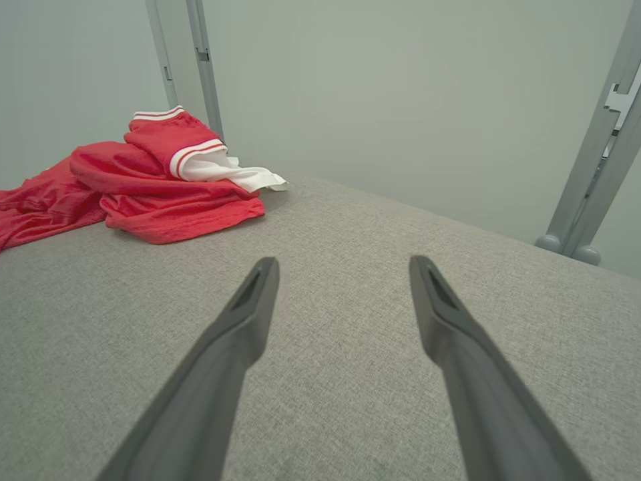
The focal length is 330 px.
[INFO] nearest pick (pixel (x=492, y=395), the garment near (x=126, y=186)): pixel (x=492, y=395)
